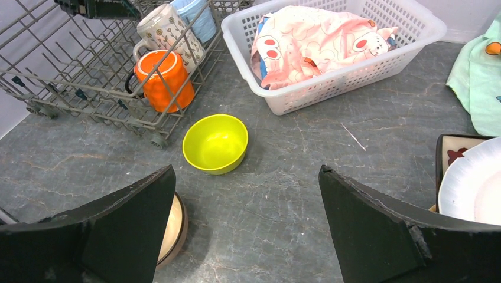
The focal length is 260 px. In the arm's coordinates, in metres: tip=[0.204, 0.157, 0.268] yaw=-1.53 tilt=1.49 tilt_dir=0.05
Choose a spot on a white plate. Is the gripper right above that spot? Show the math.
White plate: pixel (470, 187)
Spot straight below the gripper: (277, 257)
Offset right in the image ≈ 0.215 m
Offset up in the image ≈ 0.041 m
Image right, in the arm's axes = (cos(yaw), sin(yaw)) = (cos(-1.53), sin(-1.53)) = (0.041, -0.999)
Image up, in the arm's axes = (-sin(yaw), cos(yaw)) = (0.999, 0.041)
Move = offset right × image right + offset up × image up = 0.215 × (0.041, -0.999) + 0.041 × (0.999, 0.041) = (0.050, -0.213) m
Target = tip + move = (0.204, 0.157) + (0.050, -0.213) = (0.254, -0.056) m
Distance to move = √(0.050² + (-0.213)²) = 0.219 m
Lined up (within 0.02 m)? 0.219 ≥ 0.02, so no
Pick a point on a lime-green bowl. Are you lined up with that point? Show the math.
Lime-green bowl: pixel (216, 138)
Spot straight below the gripper: (277, 257)
Offset right in the image ≈ -0.099 m
Offset up in the image ≈ 0.208 m
Image right, in the arm's axes = (cos(yaw), sin(yaw)) = (cos(-1.53), sin(-1.53)) = (0.041, -0.999)
Image up, in the arm's axes = (-sin(yaw), cos(yaw)) = (0.999, 0.041)
Move = offset right × image right + offset up × image up = -0.099 × (0.041, -0.999) + 0.208 × (0.999, 0.041) = (0.204, 0.107) m
Target = tip + move = (0.204, 0.157) + (0.204, 0.107) = (0.408, 0.264) m
Distance to move = √(0.204² + 0.107²) = 0.230 m
Lined up (within 0.02 m)? 0.230 ≥ 0.02, so no
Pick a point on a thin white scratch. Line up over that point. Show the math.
Thin white scratch: pixel (341, 123)
Spot straight below the gripper: (277, 257)
Offset right in the image ≈ 0.134 m
Offset up in the image ≈ 0.225 m
Image right, in the arm's axes = (cos(yaw), sin(yaw)) = (cos(-1.53), sin(-1.53)) = (0.041, -0.999)
Image up, in the arm's axes = (-sin(yaw), cos(yaw)) = (0.999, 0.041)
Move = offset right × image right + offset up × image up = 0.134 × (0.041, -0.999) + 0.225 × (0.999, 0.041) = (0.230, -0.125) m
Target = tip + move = (0.204, 0.157) + (0.230, -0.125) = (0.434, 0.032) m
Distance to move = √(0.230² + (-0.125)²) = 0.262 m
Lined up before moving (within 0.02 m)? 0.262 ≥ 0.02, so no
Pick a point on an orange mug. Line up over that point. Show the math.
Orange mug: pixel (159, 95)
Spot straight below the gripper: (277, 257)
Offset right in the image ≈ -0.184 m
Offset up in the image ≈ 0.252 m
Image right, in the arm's axes = (cos(yaw), sin(yaw)) = (cos(-1.53), sin(-1.53)) = (0.041, -0.999)
Image up, in the arm's axes = (-sin(yaw), cos(yaw)) = (0.999, 0.041)
Move = offset right × image right + offset up × image up = -0.184 × (0.041, -0.999) + 0.252 × (0.999, 0.041) = (0.244, 0.194) m
Target = tip + move = (0.204, 0.157) + (0.244, 0.194) = (0.448, 0.351) m
Distance to move = √(0.244² + 0.194²) = 0.312 m
Lined up before moving (within 0.02 m)? 0.312 ≥ 0.02, so no
